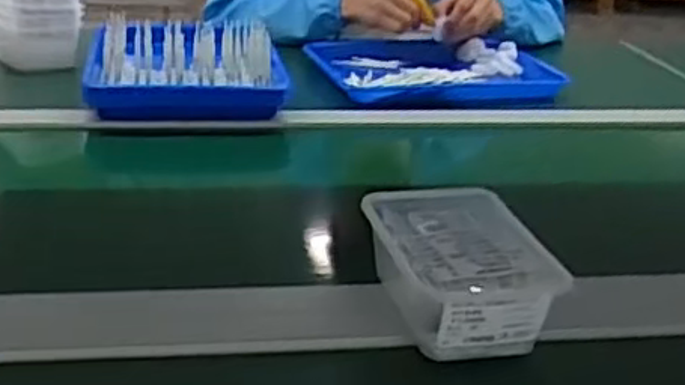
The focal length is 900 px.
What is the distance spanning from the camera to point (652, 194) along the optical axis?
61.11 inches

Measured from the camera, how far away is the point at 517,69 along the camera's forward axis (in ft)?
4.56

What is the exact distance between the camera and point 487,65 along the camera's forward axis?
1382 mm

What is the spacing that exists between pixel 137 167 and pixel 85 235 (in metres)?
0.16

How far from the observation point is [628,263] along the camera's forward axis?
5.320 ft

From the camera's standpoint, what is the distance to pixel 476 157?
1.71 meters

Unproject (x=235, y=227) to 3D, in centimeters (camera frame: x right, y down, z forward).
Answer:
(-15.1, 5.0, 126.2)

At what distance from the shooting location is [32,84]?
1273 millimetres

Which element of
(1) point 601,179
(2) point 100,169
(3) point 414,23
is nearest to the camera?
(2) point 100,169

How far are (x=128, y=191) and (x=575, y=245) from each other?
0.88 meters

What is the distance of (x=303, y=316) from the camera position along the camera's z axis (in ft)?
2.96

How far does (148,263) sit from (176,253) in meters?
0.04

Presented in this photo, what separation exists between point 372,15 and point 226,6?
27.6 centimetres

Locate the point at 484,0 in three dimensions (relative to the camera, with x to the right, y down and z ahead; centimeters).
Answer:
(21.8, -29.5, 139.4)

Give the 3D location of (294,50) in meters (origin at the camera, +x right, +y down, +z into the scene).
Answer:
(-0.078, -0.228, 1.444)

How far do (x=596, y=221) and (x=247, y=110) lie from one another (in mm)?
795

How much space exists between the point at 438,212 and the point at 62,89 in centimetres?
76.7

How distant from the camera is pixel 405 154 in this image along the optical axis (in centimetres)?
175.3

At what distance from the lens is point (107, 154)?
3.776 ft

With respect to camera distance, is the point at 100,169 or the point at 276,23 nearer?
the point at 100,169

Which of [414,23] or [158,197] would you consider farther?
[414,23]

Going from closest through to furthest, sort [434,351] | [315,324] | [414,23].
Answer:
1. [434,351]
2. [315,324]
3. [414,23]

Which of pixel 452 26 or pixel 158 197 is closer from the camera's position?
pixel 158 197
